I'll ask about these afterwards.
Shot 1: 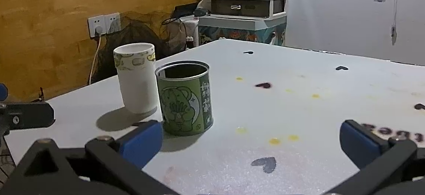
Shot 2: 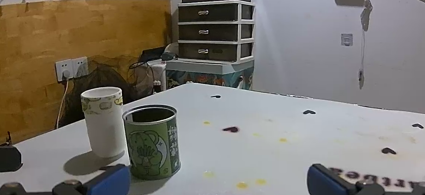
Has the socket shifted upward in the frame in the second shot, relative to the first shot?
no
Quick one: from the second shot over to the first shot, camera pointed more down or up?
down
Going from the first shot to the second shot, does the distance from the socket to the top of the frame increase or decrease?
increase
